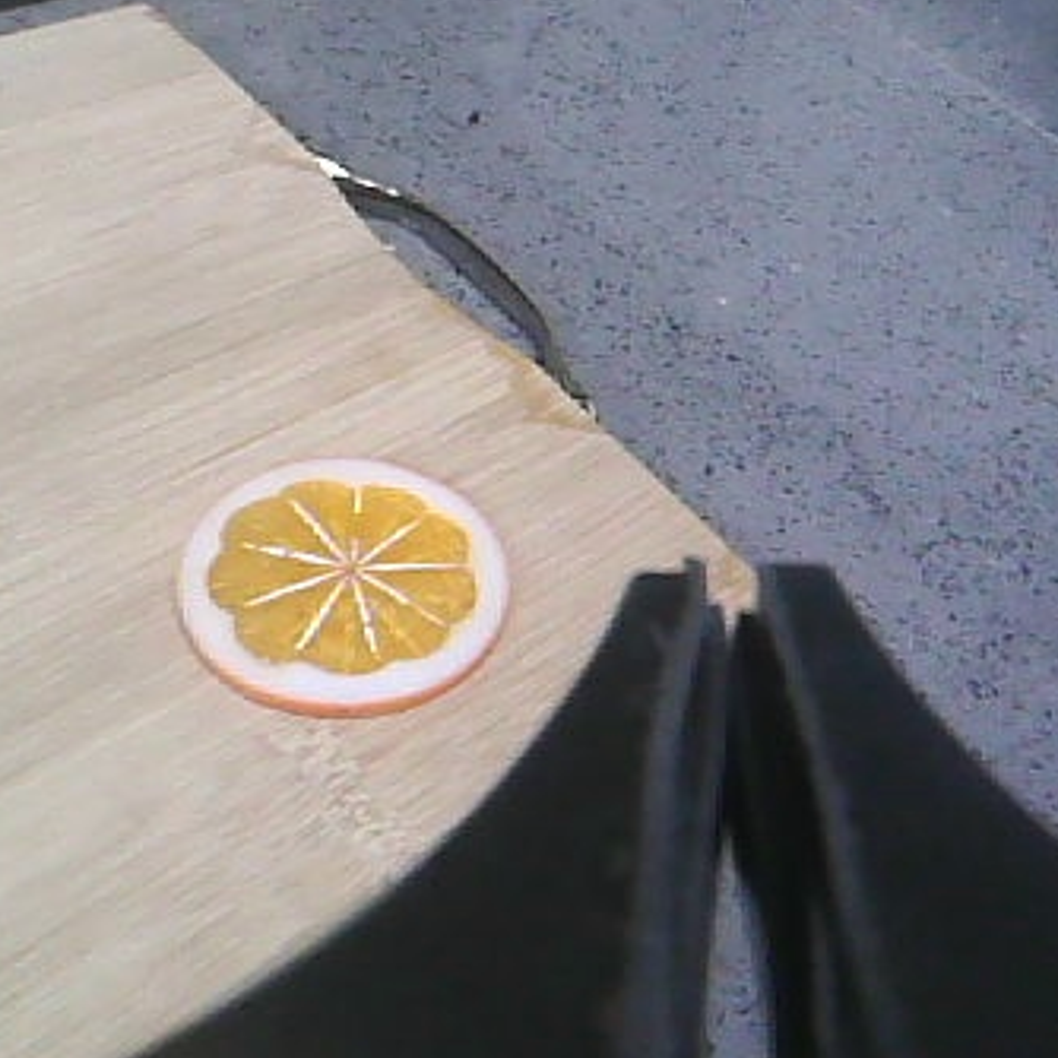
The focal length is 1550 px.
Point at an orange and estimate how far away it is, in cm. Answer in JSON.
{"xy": [340, 587], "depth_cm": 28.2}
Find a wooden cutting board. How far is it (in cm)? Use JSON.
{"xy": [39, 293], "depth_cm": 32.7}
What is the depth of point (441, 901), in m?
0.073
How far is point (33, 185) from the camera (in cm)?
35.1
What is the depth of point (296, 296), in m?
0.341
